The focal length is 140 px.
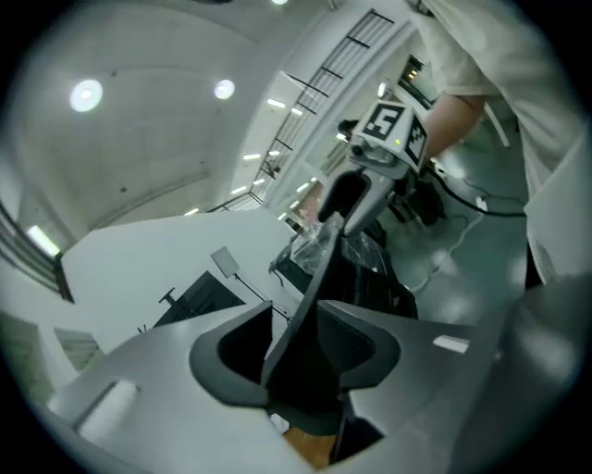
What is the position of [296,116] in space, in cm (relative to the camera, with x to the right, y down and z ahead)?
(1.8, -398.7, 392.3)

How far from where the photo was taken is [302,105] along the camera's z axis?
3.291m

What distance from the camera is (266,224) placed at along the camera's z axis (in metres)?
3.140

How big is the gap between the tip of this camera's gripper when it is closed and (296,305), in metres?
2.286

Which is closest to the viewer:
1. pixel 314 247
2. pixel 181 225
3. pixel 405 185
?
pixel 405 185

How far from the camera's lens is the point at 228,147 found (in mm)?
5177

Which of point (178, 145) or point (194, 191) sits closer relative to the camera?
point (178, 145)

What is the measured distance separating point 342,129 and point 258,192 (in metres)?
5.270

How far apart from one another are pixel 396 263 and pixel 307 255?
1177 millimetres

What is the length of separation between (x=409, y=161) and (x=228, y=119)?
6.309m

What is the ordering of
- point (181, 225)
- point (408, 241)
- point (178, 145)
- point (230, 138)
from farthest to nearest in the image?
point (230, 138) → point (178, 145) → point (181, 225) → point (408, 241)

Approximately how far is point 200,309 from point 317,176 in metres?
4.196

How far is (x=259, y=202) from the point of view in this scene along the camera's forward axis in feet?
19.197

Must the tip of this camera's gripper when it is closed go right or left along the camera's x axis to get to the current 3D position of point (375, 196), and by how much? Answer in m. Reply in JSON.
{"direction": "right", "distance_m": 0.088}

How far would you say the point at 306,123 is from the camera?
396.6cm

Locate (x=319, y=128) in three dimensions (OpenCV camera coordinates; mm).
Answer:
(676, -3003, 3403)

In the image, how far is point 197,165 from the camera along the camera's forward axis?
4.681m

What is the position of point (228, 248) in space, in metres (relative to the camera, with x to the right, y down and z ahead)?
(-1.125, 0.260, 2.199)

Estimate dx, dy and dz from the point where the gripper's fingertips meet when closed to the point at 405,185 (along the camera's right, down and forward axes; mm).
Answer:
(141, -118, 45)

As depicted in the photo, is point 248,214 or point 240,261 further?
point 248,214

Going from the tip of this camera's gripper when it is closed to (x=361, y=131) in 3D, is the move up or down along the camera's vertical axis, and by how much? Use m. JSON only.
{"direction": "up", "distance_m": 0.200}

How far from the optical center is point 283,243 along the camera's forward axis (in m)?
3.007

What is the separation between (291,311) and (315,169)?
3769 millimetres

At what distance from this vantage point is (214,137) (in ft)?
14.063

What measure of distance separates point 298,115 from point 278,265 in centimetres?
488.1

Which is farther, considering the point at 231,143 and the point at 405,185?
the point at 231,143

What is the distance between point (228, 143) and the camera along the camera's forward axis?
4.979 meters
